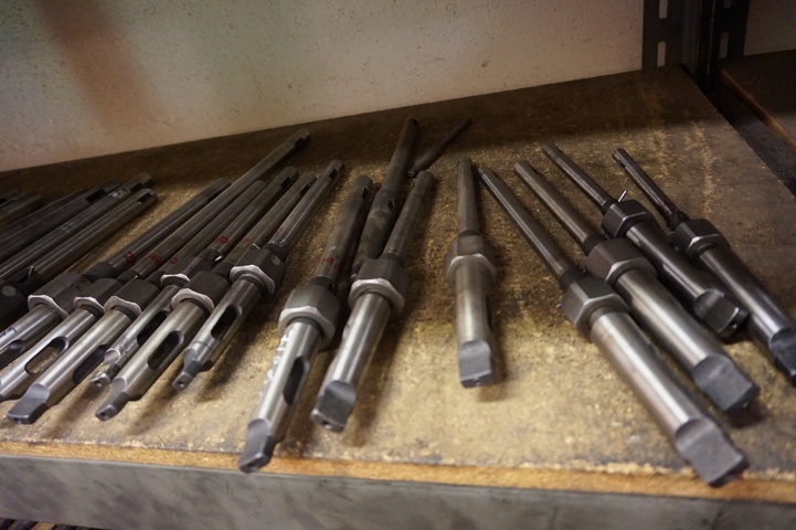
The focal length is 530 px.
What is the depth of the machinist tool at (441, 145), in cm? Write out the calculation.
Edges: (410, 177), (469, 118)
True size across the view ≈ 12.8 cm
Size in the image = √((469 − 410)² + (177 − 118)²) = 83 px
Depth = focal length × true size / size in the image = 530 × 12.8 / 83 = 81.7 cm
